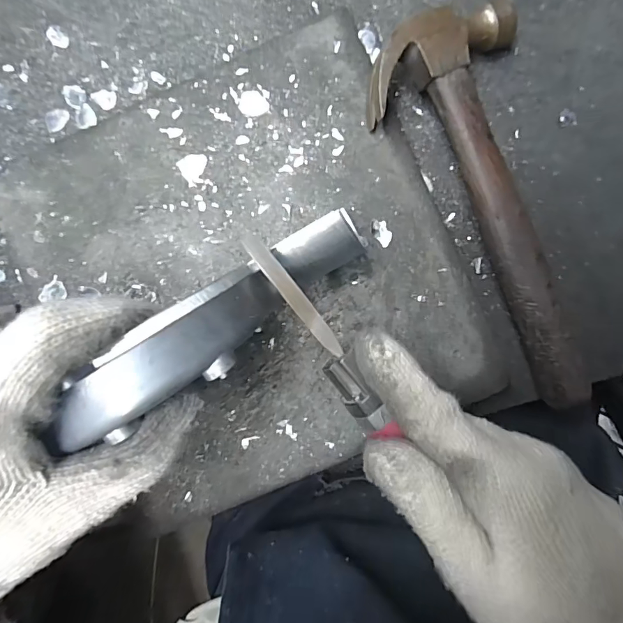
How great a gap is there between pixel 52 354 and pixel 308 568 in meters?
0.202

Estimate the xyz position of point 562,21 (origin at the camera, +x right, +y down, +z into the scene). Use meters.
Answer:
(0.192, -0.221, 0.299)

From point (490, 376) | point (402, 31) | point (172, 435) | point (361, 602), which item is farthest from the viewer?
point (490, 376)

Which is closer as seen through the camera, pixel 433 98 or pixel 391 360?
pixel 391 360

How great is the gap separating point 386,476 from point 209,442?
16.8 centimetres

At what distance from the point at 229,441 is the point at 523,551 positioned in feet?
0.674

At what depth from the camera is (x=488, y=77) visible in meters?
0.310

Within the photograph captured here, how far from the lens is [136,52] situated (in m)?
0.333

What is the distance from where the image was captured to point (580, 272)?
0.317m

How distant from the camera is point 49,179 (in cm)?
31.6

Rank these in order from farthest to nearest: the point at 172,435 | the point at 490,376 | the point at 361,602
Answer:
the point at 490,376 → the point at 361,602 → the point at 172,435

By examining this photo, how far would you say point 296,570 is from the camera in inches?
10.67

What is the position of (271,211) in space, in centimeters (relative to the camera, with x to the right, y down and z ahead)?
(-2.8, -7.3, 30.3)

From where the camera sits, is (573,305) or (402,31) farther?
(573,305)

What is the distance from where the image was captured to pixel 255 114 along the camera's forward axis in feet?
0.976

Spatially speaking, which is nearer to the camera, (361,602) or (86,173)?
(361,602)

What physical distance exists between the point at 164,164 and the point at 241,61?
0.093m

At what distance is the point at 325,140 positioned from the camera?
294 millimetres

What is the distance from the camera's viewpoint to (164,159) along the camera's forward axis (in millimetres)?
307

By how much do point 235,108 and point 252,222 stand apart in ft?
0.275

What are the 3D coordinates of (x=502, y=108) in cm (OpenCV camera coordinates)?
(14.7, -15.6, 30.8)

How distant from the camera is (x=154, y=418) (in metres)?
0.179

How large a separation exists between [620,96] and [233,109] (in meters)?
0.291
